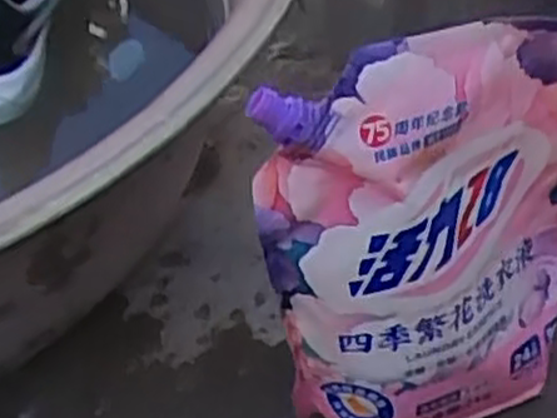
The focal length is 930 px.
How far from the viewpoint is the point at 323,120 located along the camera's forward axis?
41.8 centimetres

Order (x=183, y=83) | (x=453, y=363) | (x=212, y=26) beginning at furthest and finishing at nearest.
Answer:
(x=212, y=26) → (x=453, y=363) → (x=183, y=83)

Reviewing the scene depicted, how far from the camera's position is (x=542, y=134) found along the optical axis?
0.49 meters

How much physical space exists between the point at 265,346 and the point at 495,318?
0.17m

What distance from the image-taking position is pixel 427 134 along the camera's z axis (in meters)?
0.43

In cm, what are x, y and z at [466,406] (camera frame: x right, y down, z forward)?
(11.4, 12.0, 55.7)

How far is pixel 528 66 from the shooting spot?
448mm

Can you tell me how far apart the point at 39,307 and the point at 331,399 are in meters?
0.17

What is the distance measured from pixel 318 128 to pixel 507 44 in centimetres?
10.0

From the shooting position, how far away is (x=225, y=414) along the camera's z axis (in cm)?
58.5

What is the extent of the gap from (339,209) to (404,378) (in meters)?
0.13

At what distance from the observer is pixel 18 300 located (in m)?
0.51

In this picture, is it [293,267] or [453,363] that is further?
[453,363]

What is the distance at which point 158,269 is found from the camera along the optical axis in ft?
2.22

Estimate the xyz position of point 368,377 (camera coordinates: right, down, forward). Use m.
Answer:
(0.050, 0.094, 0.517)

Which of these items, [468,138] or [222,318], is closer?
[468,138]

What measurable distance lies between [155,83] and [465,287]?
1.206ft

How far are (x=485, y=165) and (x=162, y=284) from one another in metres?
0.28

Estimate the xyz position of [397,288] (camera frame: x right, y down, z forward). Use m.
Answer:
(0.061, 0.041, 0.477)

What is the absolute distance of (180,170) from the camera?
2.441 ft

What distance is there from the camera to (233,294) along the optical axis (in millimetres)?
658

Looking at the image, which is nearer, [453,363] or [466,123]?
[466,123]

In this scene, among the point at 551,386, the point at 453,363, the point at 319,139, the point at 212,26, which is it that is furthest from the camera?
the point at 212,26
